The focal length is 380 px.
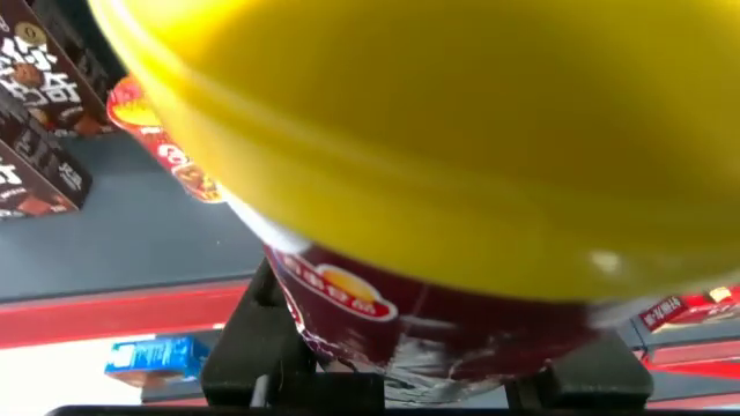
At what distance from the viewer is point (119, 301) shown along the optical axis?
304 mm

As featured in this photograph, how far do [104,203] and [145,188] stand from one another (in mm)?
38

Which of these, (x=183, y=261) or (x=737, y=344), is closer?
(x=183, y=261)

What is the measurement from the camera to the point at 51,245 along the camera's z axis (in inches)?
13.01

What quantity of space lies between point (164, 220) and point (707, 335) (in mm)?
890

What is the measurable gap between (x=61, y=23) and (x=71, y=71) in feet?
0.130

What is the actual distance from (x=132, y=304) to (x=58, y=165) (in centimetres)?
14.3

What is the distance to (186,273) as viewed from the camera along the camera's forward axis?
307 mm

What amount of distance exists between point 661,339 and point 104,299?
2.800 feet

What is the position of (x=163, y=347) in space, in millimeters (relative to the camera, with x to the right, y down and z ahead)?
(-328, 213, 606)

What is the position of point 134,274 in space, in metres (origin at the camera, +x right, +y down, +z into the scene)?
(-0.191, 0.049, 0.309)

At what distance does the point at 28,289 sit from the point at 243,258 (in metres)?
0.175

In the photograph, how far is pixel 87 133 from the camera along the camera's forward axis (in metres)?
0.402

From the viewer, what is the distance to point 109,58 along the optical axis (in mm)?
431

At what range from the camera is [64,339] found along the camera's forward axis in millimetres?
324

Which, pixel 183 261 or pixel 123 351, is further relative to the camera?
pixel 123 351

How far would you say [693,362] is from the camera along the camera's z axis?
2.268 ft

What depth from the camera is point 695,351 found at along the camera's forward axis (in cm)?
68.3

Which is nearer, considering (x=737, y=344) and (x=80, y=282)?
(x=80, y=282)

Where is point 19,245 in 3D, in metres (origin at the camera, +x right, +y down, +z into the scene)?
(-0.307, 0.027, 0.332)

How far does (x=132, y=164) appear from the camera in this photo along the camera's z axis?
383mm
